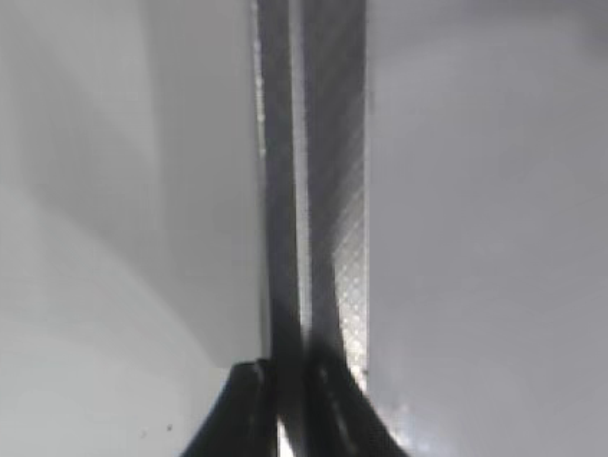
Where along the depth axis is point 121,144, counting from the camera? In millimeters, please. 108mm
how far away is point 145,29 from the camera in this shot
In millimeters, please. 101mm
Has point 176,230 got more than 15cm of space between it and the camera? no
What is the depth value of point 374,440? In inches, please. 3.6in
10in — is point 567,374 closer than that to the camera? yes
